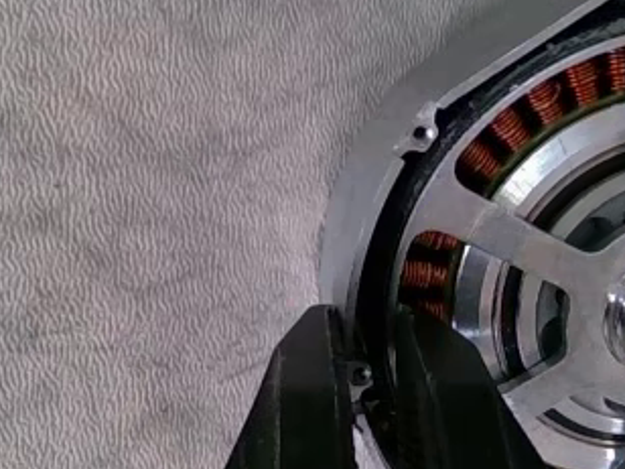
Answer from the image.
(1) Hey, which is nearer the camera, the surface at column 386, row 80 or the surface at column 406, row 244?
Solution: The surface at column 406, row 244
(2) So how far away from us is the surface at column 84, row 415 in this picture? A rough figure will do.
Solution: 13 cm
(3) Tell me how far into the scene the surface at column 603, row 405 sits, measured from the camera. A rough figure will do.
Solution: 10 cm
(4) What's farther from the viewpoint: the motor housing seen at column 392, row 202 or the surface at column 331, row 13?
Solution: The surface at column 331, row 13
